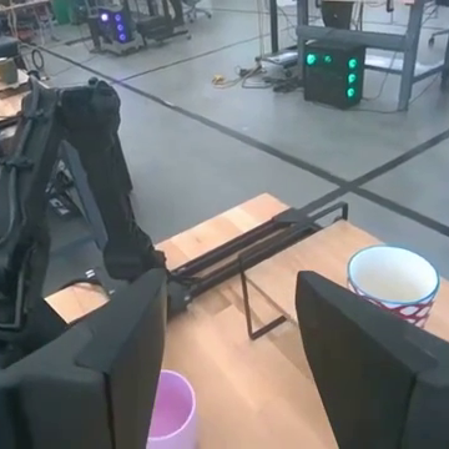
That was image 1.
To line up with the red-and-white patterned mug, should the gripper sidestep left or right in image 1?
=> right
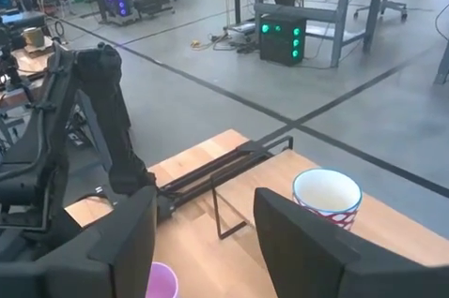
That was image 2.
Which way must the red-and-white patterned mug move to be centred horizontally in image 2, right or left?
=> left
